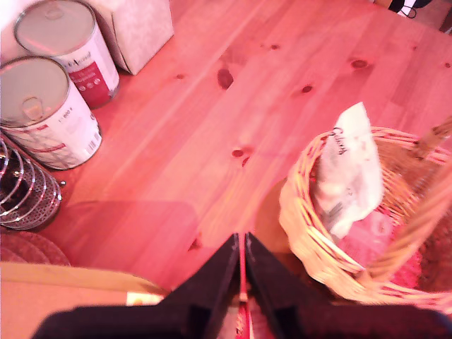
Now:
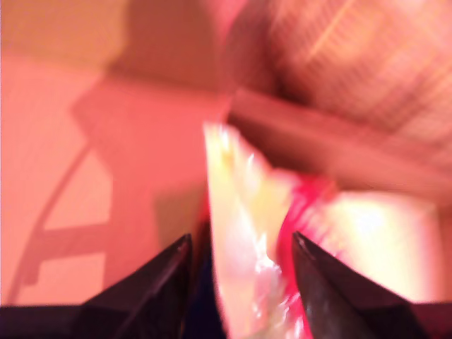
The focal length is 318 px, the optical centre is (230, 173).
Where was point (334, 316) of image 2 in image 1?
on the gripper
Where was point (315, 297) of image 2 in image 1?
on the gripper
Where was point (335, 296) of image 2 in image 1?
on the gripper
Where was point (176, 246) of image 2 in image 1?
on the gripper
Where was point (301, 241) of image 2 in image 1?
on the gripper
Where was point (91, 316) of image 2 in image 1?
on the gripper
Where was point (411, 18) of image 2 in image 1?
[337, 257]
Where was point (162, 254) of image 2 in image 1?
on the gripper
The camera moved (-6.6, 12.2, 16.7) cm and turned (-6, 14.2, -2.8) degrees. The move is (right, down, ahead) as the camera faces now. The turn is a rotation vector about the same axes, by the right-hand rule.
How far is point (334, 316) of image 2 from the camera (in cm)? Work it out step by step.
In image 1: it moves with the camera, so can't triangulate
Depth ≈ 8.9 cm
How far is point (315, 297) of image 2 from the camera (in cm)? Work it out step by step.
In image 1: it moves with the camera, so can't triangulate
Depth ≈ 10.3 cm
